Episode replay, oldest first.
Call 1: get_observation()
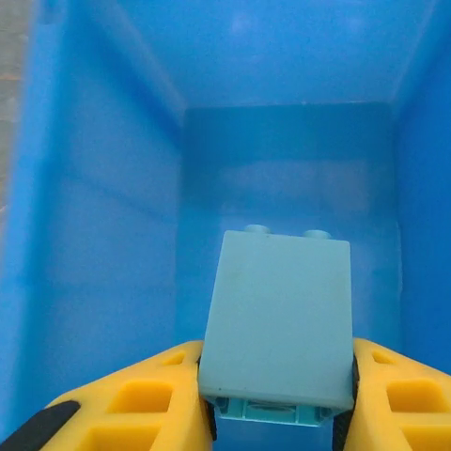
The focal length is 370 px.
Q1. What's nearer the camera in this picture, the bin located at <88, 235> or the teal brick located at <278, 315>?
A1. The teal brick.

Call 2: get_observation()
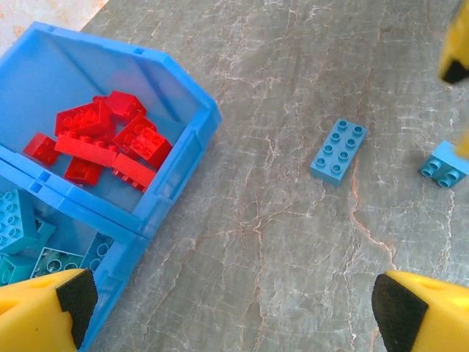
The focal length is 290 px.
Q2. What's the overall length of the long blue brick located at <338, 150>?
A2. 6.7 cm.

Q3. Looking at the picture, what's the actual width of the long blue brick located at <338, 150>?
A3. 3.1 cm.

